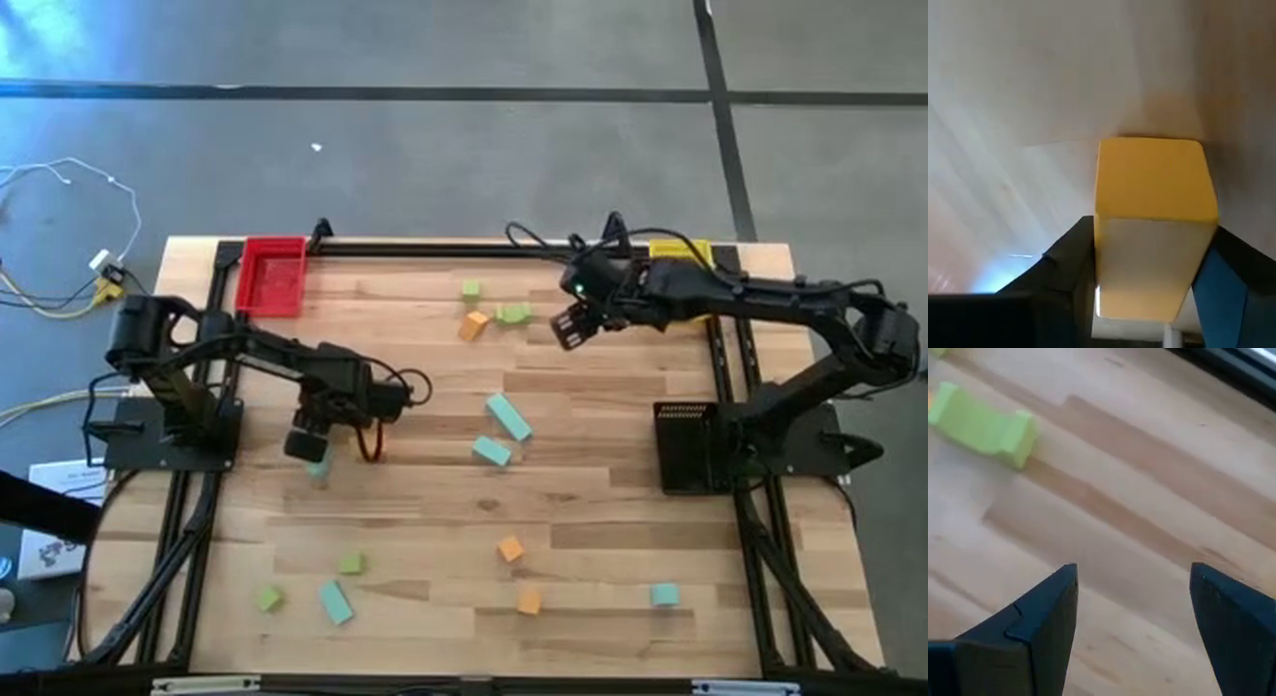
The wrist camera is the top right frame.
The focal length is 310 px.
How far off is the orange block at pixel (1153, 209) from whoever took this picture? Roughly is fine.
7 centimetres
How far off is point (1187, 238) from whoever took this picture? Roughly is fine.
7 centimetres
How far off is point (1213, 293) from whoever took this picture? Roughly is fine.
8 centimetres
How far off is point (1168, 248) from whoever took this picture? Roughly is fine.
8 centimetres
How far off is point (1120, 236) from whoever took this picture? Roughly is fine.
8 centimetres
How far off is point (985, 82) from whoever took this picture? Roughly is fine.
9 centimetres
